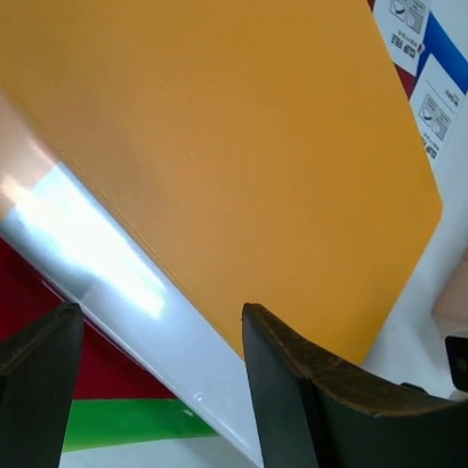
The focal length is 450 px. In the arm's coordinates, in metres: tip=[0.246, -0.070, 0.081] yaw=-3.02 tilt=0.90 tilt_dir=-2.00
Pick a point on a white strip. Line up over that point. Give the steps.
White strip: pixel (118, 279)
Going straight down, the gripper lands at: (106, 288)
Gap right in the image: about 0.005 m
Gap up in the image: about 0.003 m
Image right, in the arm's axes = (cos(yaw), sin(yaw)) = (cos(-3.02), sin(-3.02)) = (-0.993, -0.121)
Image up, in the arm's axes = (-sin(yaw), cos(yaw)) = (0.121, -0.993)
Move = gap right * image right + gap up * image up = 0.005 * (-0.993, -0.121) + 0.003 * (0.121, -0.993) = (-0.005, -0.004) m
Goal = tip + move = (0.246, -0.070) + (-0.005, -0.004) = (0.241, -0.074) m
Length of the move = sqrt((-0.005)^2 + (-0.004)^2) = 0.006 m
Lined up already (within 0.02 m)? 0.006 < 0.02, so yes
